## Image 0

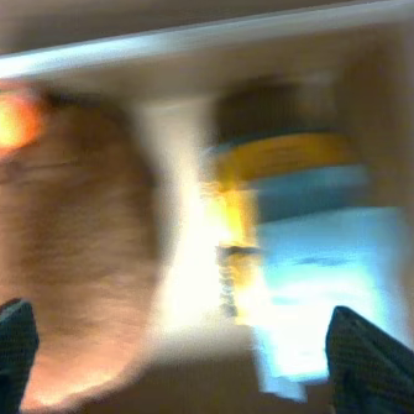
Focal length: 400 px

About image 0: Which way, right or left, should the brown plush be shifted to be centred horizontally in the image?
right

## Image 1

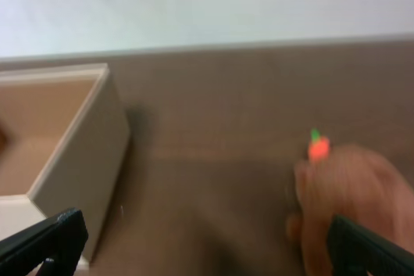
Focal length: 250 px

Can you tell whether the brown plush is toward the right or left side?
right

